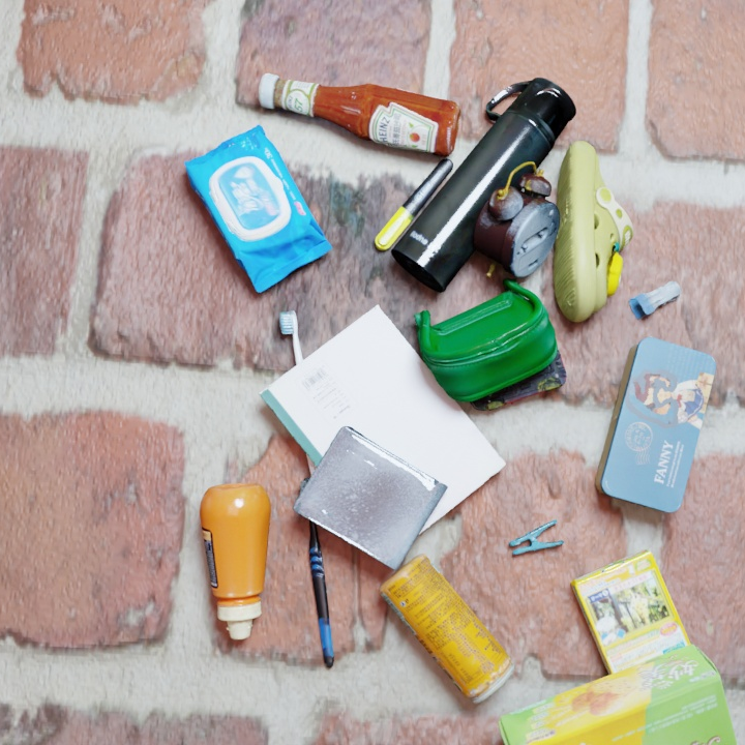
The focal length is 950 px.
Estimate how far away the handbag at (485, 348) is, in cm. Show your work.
Edges: (421, 359), (548, 312)
Actual span parallel to the image plane ≈ 13.5 cm
Apparent span = √((548 − 421)² + (359 − 312)²) = 135 px
Distance = focal length × actual span ÷ apparent span = 950 × 13.5 ÷ 135 = 95.0 cm
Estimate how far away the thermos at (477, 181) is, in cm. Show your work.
Edges: (550, 80), (415, 280)
Actual span parallel to the image plane ≈ 25.2 cm
Apparent span = √((550 − 415)² + (280 − 80)²) = 241 px
Distance = focal length × actual span ÷ apparent span = 950 × 25.2 ÷ 241 = 99.3 cm
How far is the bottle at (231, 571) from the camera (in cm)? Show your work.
Edges: (235, 483), (235, 641)
Actual span parallel to the image plane ≈ 15.2 cm
Apparent span = 641 − 483 = 158 px
Distance = focal length × actual span ÷ apparent span = 950 × 15.2 ÷ 158 = 91.4 cm
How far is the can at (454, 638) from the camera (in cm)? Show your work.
Edges: (399, 569), (499, 688)
Actual span parallel to the image plane ≈ 15.2 cm
Apparent span = √((499 − 399)² + (688 − 569)²) = 155 px
Distance = focal length × actual span ÷ apparent span = 950 × 15.2 ÷ 155 = 93.2 cm
